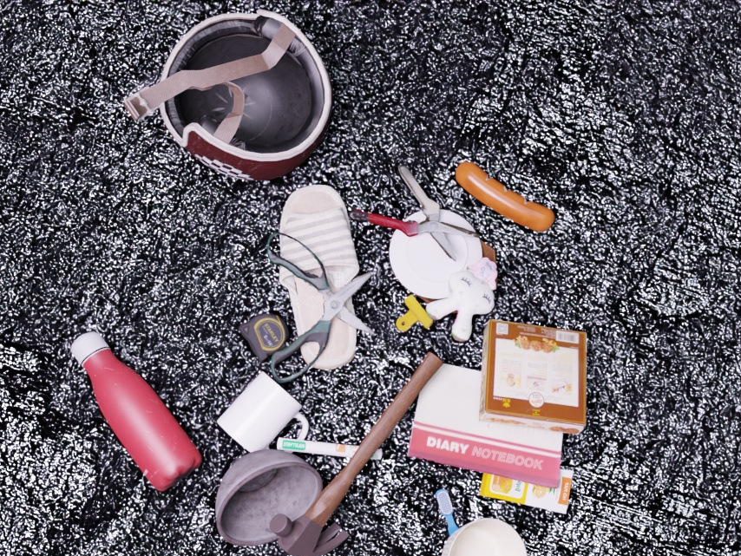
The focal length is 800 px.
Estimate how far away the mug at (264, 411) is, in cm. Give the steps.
Edge pixels: (283, 388), (235, 441)
Actual size ≈ 9.8 cm
Size in pixels = √((283 − 235)² + (441 − 388)²) = 72 px
Distance from the camera = focal length × actual size / size in pixels = 800 × 9.8 / 72 = 108.9 cm
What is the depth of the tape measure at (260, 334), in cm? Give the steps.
Edge pixels: (253, 316), (278, 350)
Actual size ≈ 6.0 cm
Size in pixels = √((278 − 253)² + (350 − 316)²) = 42 px
Distance from the camera = focal length × actual size / size in pixels = 800 × 6.0 / 42 = 114.3 cm
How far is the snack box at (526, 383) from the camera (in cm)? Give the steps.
Edge pixels: (533, 324), (533, 427)
Actual size ≈ 14.4 cm
Size in pixels = 427 − 324 = 103 px
Distance from the camera = focal length × actual size / size in pixels = 800 × 14.4 / 103 = 111.8 cm
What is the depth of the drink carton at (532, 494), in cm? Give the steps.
Edge pixels: (482, 476), (570, 492)
Actual size ≈ 12.5 cm
Size in pixels = √((570 − 482)² + (492 − 476)²) = 89 px
Distance from the camera = focal length × actual size / size in pixels = 800 × 12.5 / 89 = 112.4 cm
